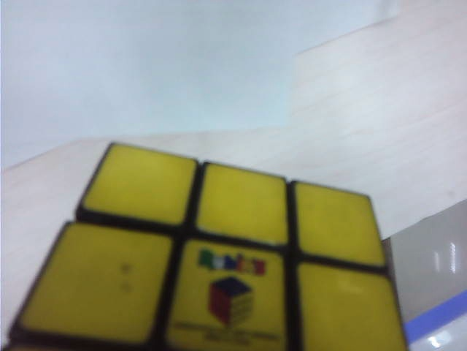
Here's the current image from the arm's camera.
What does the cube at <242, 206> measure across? About 1.7 cm.
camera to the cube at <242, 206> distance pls Maybe 6.3 cm.
